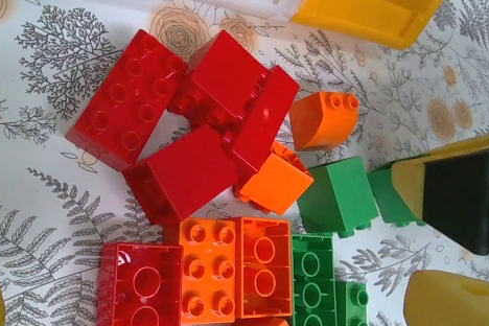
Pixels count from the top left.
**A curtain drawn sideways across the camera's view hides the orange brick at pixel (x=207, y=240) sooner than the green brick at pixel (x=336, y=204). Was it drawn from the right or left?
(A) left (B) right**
(A) left

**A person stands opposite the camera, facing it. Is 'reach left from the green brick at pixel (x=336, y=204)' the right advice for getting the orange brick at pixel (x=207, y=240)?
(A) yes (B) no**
(B) no

